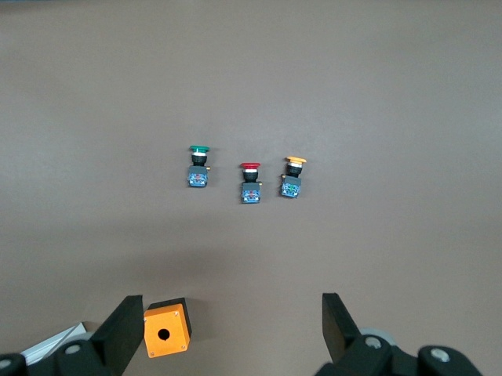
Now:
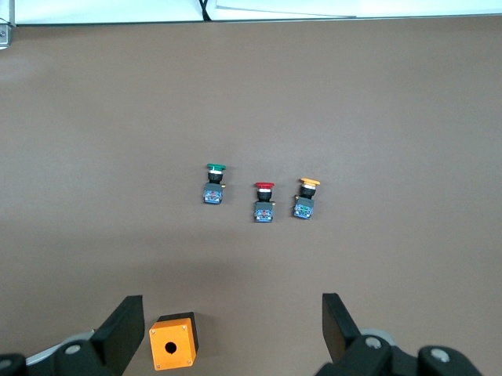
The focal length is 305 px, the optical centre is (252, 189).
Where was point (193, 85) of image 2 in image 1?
[170, 64]
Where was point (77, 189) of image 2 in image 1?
[52, 179]
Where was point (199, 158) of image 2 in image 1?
[181, 140]
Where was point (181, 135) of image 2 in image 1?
[161, 117]
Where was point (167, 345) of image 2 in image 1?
[160, 332]
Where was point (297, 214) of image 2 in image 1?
[285, 193]
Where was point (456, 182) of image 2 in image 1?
[439, 155]
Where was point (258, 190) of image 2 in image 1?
[244, 171]
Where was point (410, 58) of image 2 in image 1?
[392, 30]
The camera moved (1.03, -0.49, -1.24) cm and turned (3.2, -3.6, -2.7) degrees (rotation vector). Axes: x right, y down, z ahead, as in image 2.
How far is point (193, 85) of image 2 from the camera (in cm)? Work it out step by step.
Match in image 1: (170, 64)
Lens distortion: small
With the camera's turn undone = (170, 64) rotated by (-3.2, 3.6, 2.7) degrees = (197, 82)
Parallax in x = 197 - 193 = 4 px, too small to triangulate
Depth by eye ≈ 62.2 cm
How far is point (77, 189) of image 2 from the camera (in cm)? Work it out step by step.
Match in image 1: (52, 179)
Lens distortion: small
With the camera's turn undone = (52, 179) rotated by (-3.2, 3.6, 2.7) degrees = (79, 187)
Parallax in x = 79 - 77 = 2 px, too small to triangulate
Depth by eye ≈ 62.6 cm
